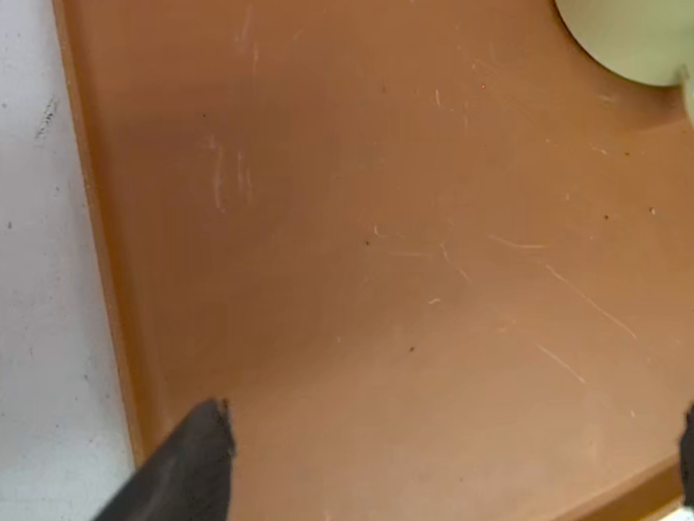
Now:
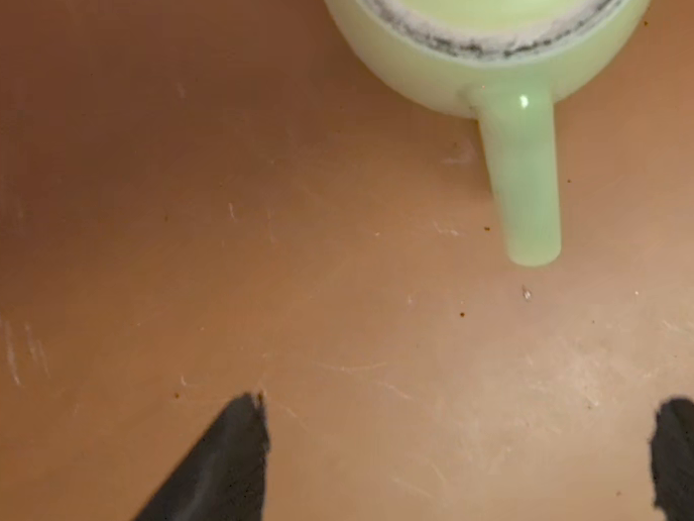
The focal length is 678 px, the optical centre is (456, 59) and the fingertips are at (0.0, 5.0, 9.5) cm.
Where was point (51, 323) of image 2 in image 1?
[263, 157]
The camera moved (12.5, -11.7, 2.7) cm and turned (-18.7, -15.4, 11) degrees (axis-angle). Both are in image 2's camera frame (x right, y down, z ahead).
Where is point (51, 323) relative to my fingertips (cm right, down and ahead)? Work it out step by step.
In image 1: (263, 157)
Lens distortion: small
Corrected for the turn = (263, 157) rotated by (18.7, 15.4, -11) degrees = (451, -49)
Shift in x = 451 − 51 = 400 px
Pixels from centre = 451 − 456 = -5 px
Depth = (focal length × move right − pixels from centre × move ahead) / shift = (678 × 12.5 − (-5) × 2.7) / 400 = (8475 − (-13.5)) / 400 = 8488.5 / 400 = 21.2 cm
Right of the camera ≈ -12.7 cm
Down from the camera ≈ 7.8 cm
Offset = (right, down, depth) − fingertips = (-12.7, 7.8, 21.2) − (0.0, 5.0, 9.5) = (-12.7, 2.8, 11.7) cm
Between the fingers? no
